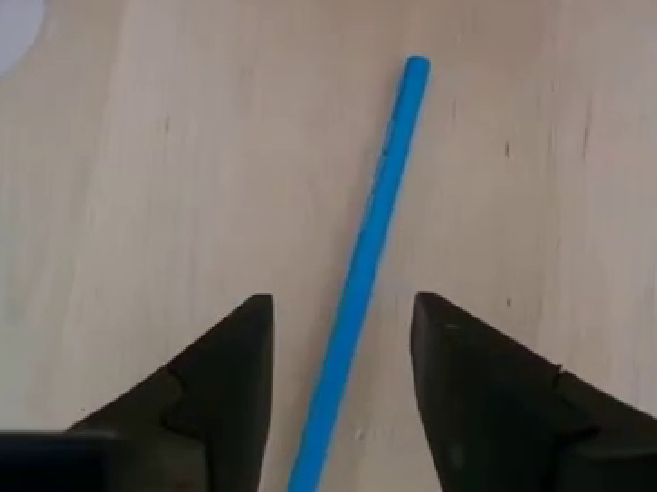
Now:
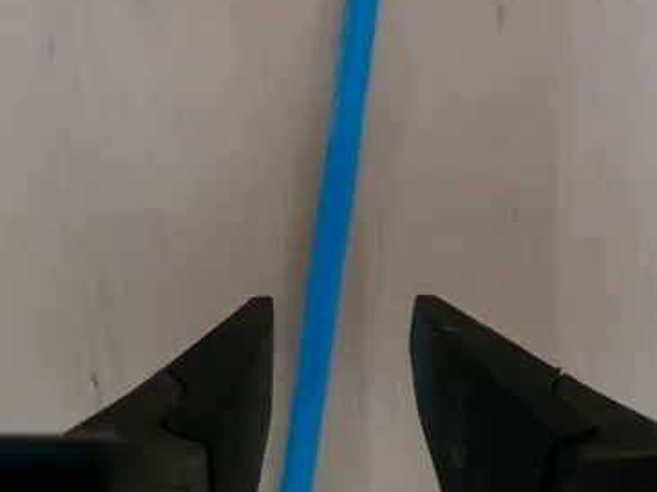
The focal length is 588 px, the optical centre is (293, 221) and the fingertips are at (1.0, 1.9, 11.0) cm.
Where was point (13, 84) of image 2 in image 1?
[136, 147]
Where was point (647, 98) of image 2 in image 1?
[619, 229]
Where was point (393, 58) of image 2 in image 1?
[421, 181]
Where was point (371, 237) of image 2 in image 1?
[388, 324]
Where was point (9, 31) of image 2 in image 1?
[143, 110]
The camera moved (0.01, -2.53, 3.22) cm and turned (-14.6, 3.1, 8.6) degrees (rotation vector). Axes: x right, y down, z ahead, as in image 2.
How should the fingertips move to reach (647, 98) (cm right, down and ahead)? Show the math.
Match in image 1: (619, 229)
Lens distortion: small
With the camera's turn undone = (619, 229) rotated by (14.6, -3.1, -8.6) degrees = (577, 31)
Shift in x = 577 − 647 = -70 px
Pixels from centre = 577 − 293 = 284 px
Depth = (focal length × move right − pixels from centre × move ahead) ÷ shift = (588 × 0.01 − 284 × 3.22) ÷ (-70) = (5.88 − 914.48) ÷ (-70) = -908.6 ÷ (-70) = 13.0 cm
Right of the camera = (x − centre x) × depth ÷ focal length = (647 − 293) × 13.0 ÷ 588 = 7.8 cm
Down from the camera = (y − centre y) × depth ÷ focal length = (98 − 221) × 13.0 ÷ 588 = -2.7 cm
Offset = (right, down, depth) − fingertips = (7.8, -2.7, 13.0) − (1.0, 1.9, 11.0) = (6.8, -4.6, 2.0) cm
If I closed now, would that point be between the fingertips? no
